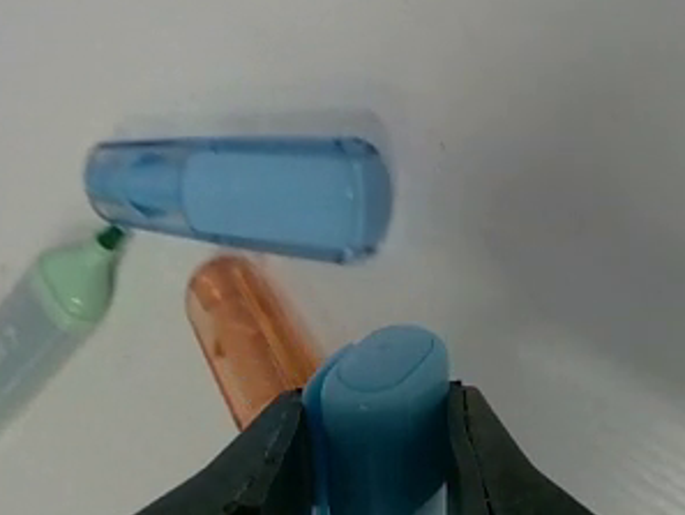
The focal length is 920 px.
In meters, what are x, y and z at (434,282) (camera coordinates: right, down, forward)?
(0.020, 0.006, 0.199)

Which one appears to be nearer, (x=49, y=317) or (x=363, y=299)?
(x=363, y=299)

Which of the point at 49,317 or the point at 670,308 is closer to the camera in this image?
the point at 670,308

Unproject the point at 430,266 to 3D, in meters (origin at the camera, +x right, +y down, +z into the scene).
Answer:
(0.019, 0.002, 0.199)

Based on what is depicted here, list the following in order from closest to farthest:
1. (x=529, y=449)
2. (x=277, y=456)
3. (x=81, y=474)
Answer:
(x=277, y=456) → (x=529, y=449) → (x=81, y=474)

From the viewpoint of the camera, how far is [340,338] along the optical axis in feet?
0.70

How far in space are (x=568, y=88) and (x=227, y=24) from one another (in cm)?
8.6

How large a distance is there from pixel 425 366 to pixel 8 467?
0.21 metres

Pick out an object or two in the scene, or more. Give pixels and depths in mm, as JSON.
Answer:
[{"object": "orange marker", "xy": [243, 333], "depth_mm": 217}, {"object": "pale-green marker", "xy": [14, 345], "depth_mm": 261}, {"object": "blue marker", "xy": [241, 195], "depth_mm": 207}]

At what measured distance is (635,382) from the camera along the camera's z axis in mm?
177

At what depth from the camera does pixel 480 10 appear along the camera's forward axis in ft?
0.60

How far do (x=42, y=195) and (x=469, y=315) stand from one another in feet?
0.44

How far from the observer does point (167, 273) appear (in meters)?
0.24

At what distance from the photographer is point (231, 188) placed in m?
0.21

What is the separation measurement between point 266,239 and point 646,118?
86 millimetres

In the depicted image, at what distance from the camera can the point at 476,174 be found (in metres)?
0.19

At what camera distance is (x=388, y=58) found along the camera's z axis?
0.20m

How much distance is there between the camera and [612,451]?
7.17 inches
